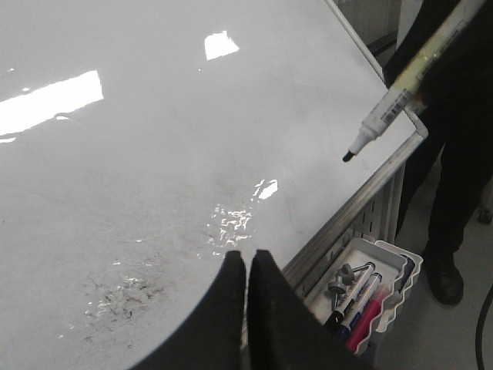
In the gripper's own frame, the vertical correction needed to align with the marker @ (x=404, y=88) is 3.6cm up.
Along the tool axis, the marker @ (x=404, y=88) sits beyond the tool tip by 14.3cm.
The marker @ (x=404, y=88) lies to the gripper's right.
